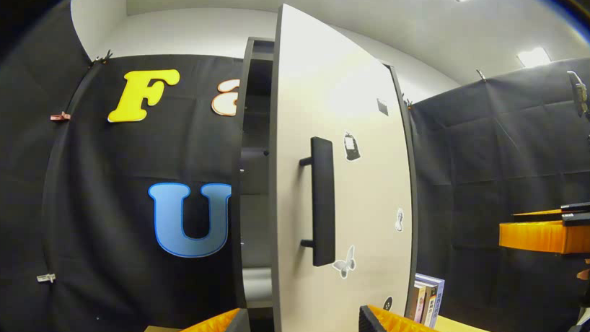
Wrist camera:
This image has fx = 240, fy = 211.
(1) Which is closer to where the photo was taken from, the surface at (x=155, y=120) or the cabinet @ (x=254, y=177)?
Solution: the cabinet @ (x=254, y=177)
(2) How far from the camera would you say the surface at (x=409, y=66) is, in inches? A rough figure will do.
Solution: 76 inches
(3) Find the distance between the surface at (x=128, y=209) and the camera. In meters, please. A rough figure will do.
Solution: 0.69 meters
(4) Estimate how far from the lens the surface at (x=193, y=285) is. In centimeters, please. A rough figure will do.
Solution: 70 centimeters
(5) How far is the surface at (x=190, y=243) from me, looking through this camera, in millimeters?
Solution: 744 millimeters
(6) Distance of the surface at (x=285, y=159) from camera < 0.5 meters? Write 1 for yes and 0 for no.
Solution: 1
